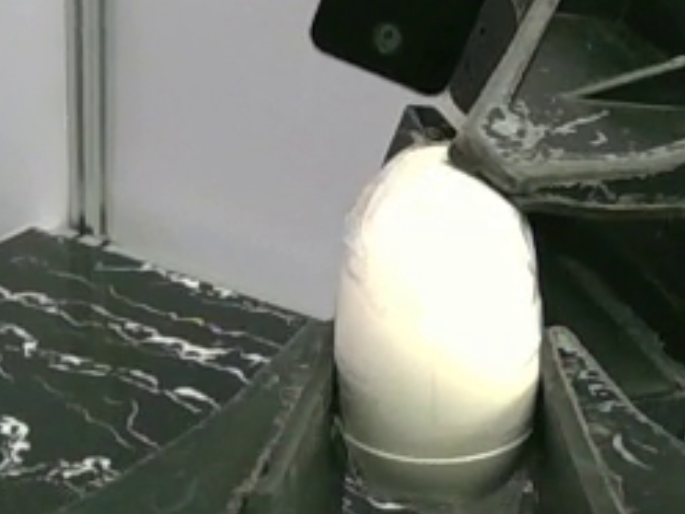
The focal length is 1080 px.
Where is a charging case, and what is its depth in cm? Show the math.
Position in the image: (435, 294)
Edges: (335, 313), (542, 313)
Apparent size = 542 − 335 = 207 px
Actual size ≈ 2.5 cm
Distance = focal length × actual size / apparent size = 1080 × 2.5 / 207 = 13.0 cm
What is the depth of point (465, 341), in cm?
12.1
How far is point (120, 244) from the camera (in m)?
1.07
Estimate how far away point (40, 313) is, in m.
0.88
